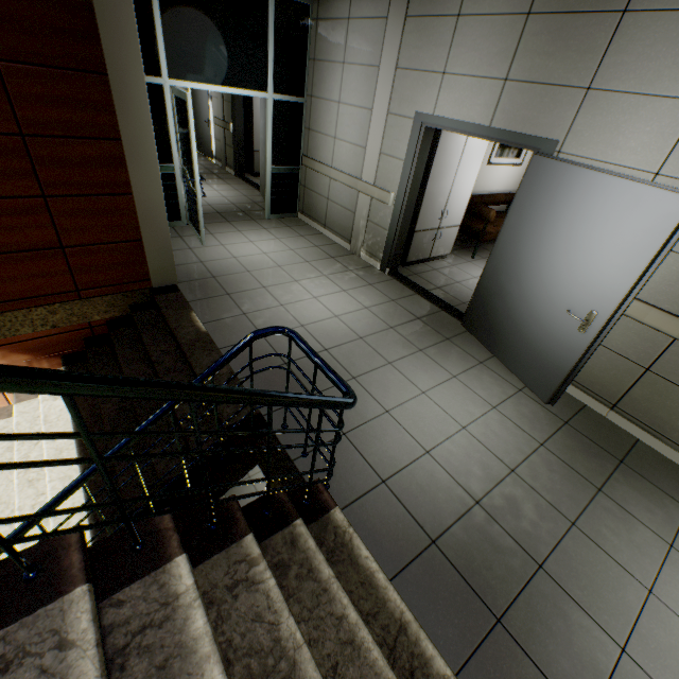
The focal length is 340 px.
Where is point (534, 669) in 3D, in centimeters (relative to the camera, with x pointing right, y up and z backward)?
(103, -175, -180)

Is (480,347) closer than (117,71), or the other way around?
(117,71)

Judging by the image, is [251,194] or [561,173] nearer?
[561,173]

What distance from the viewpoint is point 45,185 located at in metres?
3.14

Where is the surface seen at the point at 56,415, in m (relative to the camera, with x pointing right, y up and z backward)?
(-3.00, -0.80, -3.60)

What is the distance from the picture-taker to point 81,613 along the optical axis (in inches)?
42.2

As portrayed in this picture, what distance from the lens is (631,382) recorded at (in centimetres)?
324

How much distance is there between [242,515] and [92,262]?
3438 mm

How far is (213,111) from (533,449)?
10735mm

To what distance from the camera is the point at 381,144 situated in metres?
4.88

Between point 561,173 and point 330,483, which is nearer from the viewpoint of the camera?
point 330,483

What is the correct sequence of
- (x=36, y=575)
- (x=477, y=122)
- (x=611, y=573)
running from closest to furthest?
(x=36, y=575) → (x=611, y=573) → (x=477, y=122)

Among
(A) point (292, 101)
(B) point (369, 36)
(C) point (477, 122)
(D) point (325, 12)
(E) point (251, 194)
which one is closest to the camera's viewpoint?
(C) point (477, 122)

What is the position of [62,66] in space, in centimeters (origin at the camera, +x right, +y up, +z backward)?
(-229, 226, -280)

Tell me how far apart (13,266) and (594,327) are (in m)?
5.46

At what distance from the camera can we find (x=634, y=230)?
2.60 m

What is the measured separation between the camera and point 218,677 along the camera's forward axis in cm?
113

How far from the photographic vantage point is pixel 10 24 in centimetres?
254

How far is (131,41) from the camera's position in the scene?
2.94 m

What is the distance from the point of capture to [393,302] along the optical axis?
477 cm

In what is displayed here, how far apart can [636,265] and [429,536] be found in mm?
2552

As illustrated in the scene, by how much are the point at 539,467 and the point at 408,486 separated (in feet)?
3.95

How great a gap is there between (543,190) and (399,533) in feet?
10.8
